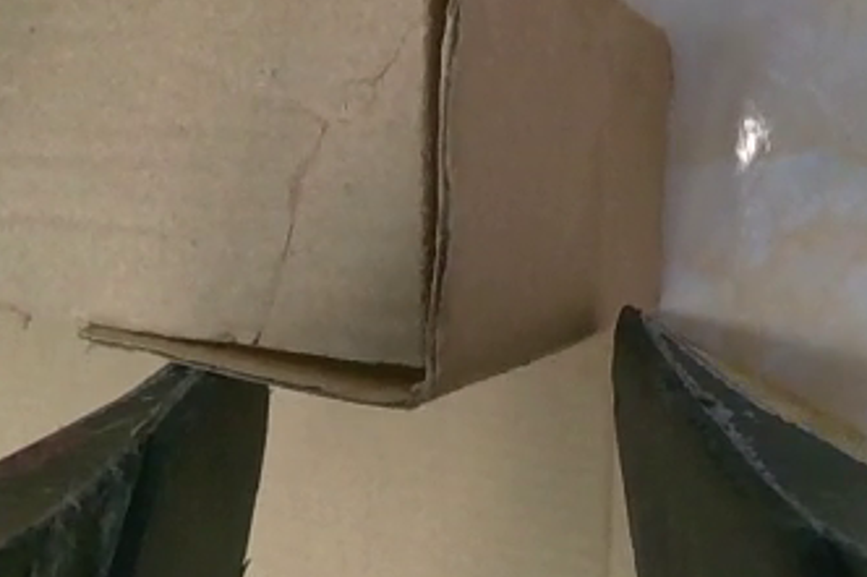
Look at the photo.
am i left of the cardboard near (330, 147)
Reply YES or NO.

NO

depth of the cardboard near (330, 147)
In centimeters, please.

10.4

